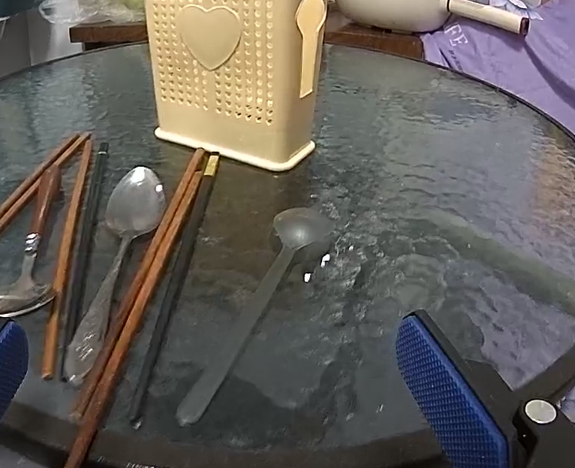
measured distance the point at x=531, y=313 to the point at x=475, y=117 (inches): 13.0
estimated depth of the point at x=475, y=117 (inches): 19.6
d(the point at x=344, y=119, the point at x=154, y=140) (inches): 7.6
distance from the point at x=284, y=46 to the point at x=419, y=258 (inches): 6.4
measured depth of the point at x=280, y=194 (inches): 12.7
the point at x=284, y=46 camera range (inches): 11.5
